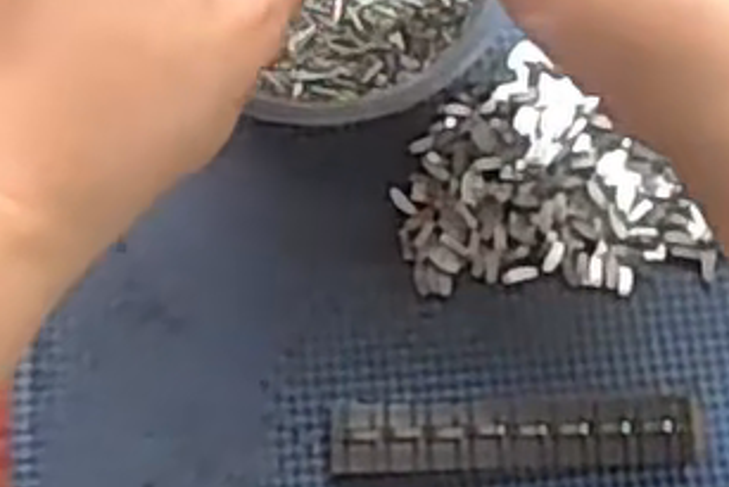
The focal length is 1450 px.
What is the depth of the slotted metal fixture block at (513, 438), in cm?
39.9
